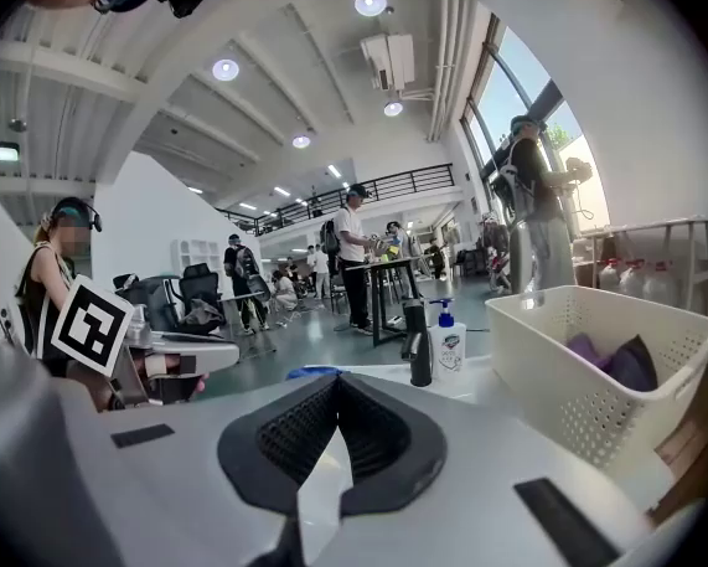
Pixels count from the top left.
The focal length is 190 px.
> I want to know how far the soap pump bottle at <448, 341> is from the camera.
1.1 ft
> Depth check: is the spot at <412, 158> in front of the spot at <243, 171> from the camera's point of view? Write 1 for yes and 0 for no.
1
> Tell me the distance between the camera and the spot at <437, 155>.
17.1 ft
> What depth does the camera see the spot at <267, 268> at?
20.5 ft
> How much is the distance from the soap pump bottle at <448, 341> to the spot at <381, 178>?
21.2 ft
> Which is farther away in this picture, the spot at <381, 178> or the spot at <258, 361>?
The spot at <381, 178>
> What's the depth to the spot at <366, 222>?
20.3 ft
